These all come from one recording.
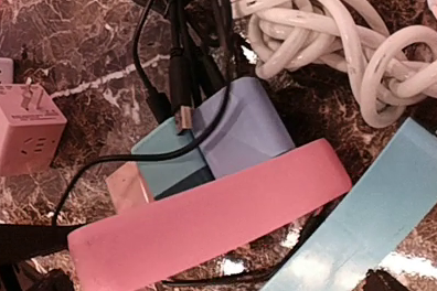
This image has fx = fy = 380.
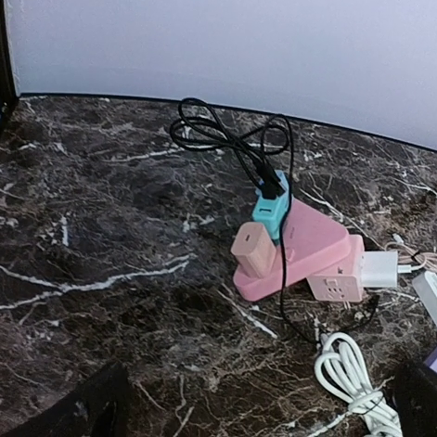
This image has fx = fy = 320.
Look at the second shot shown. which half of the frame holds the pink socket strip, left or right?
right
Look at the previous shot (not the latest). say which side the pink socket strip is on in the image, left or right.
left
